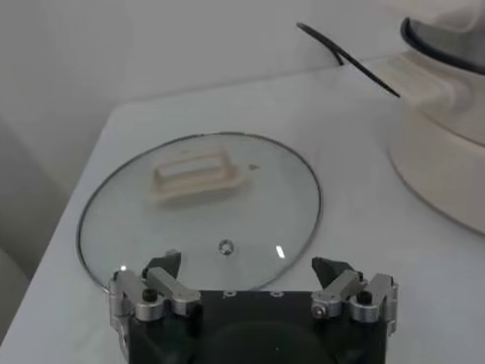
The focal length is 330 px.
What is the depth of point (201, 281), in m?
0.295
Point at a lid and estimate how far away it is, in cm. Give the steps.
Pixel: (214, 199)
Edges: (84, 209), (320, 213)
Span in the image = sqrt((320 - 84)^2 + (213 - 209)^2) = 236 px
Physical span: about 27.8 cm
Distance = focal length * physical span / span in the image = 330 * 27.8 / 236 = 38.9 cm
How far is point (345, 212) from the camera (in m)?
0.339
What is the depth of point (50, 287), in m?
0.322
